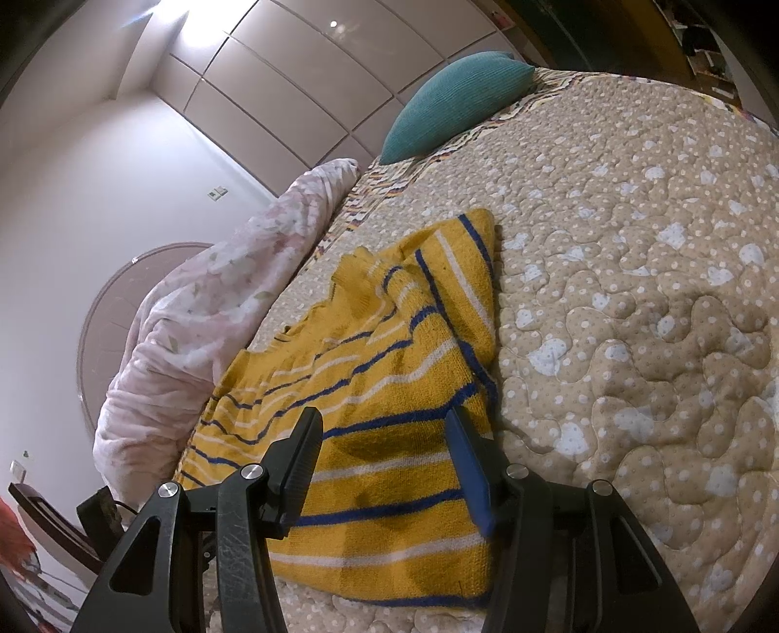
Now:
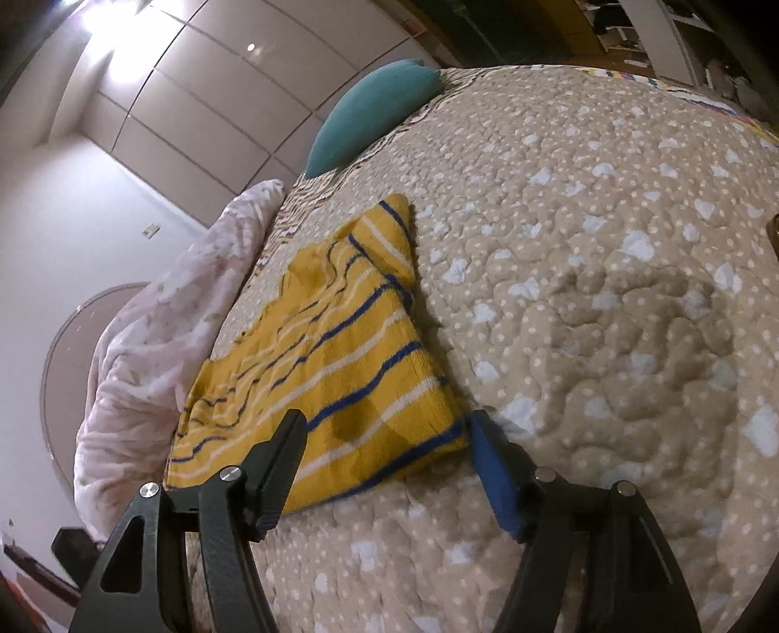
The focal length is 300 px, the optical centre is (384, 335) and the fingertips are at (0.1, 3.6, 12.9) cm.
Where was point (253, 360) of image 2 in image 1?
[284, 377]
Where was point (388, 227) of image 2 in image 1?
[469, 257]
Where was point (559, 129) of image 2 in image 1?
[690, 169]
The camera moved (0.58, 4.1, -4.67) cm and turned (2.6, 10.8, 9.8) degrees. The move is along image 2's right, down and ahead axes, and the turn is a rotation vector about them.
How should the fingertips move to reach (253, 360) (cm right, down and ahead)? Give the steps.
In image 1: (284, 377)
Lens distortion: small
Corrected for the turn = (284, 377) rotated by (-2.6, -10.8, -9.8) degrees = (226, 418)
Shift in y = 418 - 360 = 58 px
Pixels from centre = 418 - 335 = 83 px
Depth = (focal length * move down - pixels from centre * move ahead) / shift = (300 * 4.1 - 83 * (-4.67)) / 58 = (1230 - (-387.61)) / 58 = 1617.61 / 58 = 27.9 cm
Right of the camera ≈ -13.1 cm
Down from the camera ≈ 2.5 cm
From the fingertips = (right, down, depth) - fingertips = (-13.1, 2.5, 27.9) - (0.1, 3.6, 12.9) = (-13.2, -1.1, 15.0) cm
Is that point where the fingertips would close? no
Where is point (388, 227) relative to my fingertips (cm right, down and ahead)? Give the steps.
In image 1: (469, 257)
Lens distortion: small
Corrected for the turn = (469, 257) rotated by (-2.6, -10.8, -9.8) degrees = (397, 265)
Shift in y = 265 - 227 = 38 px
Pixels from centre = 265 - 335 = -70 px
Depth = (focal length * move down - pixels from centre * move ahead) / shift = (300 * 4.1 - (-70) * (-4.67)) / 38 = (1230 - 326.9) / 38 = 903.1 / 38 = 23.8 cm
Right of the camera ≈ 0.4 cm
Down from the camera ≈ -9.0 cm
From the fingertips = (right, down, depth) - fingertips = (0.4, -9.0, 23.8) - (0.1, 3.6, 12.9) = (0.3, -12.6, 10.9) cm
Is that point where the fingertips would close? no
